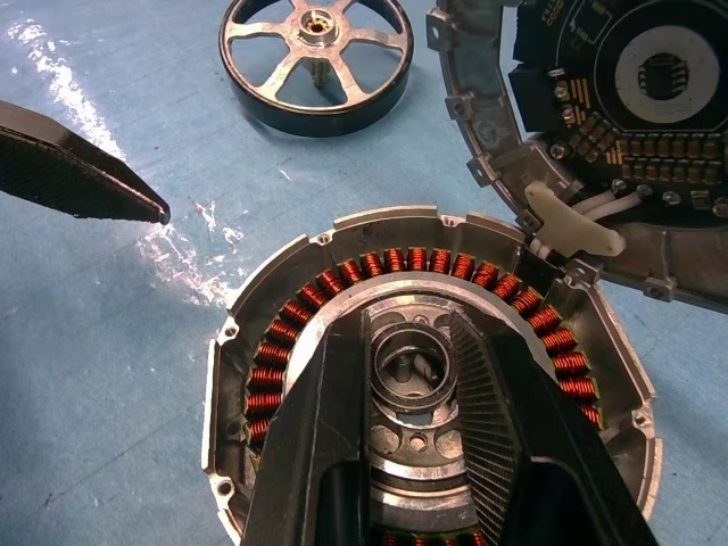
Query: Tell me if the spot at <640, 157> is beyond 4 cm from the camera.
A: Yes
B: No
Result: A
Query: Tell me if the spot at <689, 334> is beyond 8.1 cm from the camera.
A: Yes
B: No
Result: A
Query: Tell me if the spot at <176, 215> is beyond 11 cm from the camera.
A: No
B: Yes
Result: B
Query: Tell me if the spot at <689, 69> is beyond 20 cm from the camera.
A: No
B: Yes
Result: A
